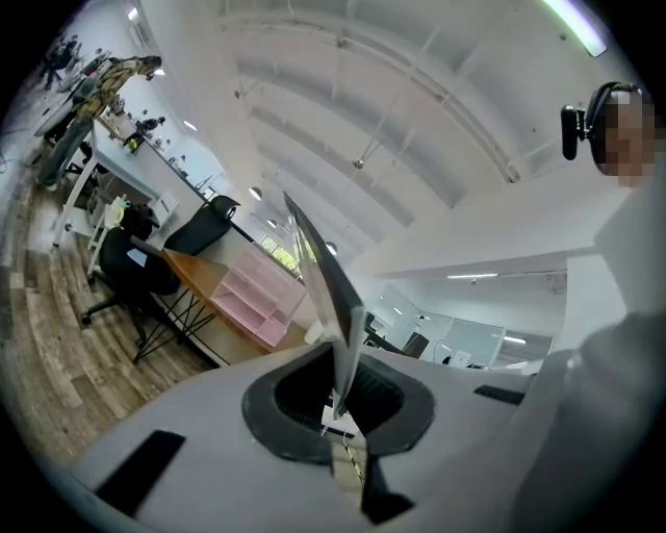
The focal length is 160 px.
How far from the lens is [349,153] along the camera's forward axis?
9.967 feet

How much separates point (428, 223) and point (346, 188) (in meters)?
2.321

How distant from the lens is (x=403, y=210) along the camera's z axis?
3518mm

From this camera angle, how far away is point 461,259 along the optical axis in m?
1.547

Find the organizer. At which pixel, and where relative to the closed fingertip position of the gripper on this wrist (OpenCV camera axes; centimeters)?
[256,303], offset (-31.2, 9.6, 46.0)

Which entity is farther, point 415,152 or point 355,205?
point 355,205

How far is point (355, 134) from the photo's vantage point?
8.191ft

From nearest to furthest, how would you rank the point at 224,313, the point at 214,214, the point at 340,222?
the point at 224,313 → the point at 214,214 → the point at 340,222

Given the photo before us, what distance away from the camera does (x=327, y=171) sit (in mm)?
3887

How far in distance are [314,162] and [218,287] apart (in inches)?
174.33

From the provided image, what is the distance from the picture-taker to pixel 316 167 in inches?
155.59

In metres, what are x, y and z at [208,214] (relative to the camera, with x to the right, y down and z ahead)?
(-0.941, -0.378, 0.965)

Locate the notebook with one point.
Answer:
(327, 287)

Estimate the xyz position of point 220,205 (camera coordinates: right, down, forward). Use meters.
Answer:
(-0.836, -0.439, 0.964)

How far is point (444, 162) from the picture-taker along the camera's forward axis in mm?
1901

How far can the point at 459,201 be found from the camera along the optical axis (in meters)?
2.184

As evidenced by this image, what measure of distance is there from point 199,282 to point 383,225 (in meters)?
4.361

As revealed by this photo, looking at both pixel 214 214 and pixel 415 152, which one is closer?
pixel 214 214

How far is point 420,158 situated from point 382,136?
755 mm
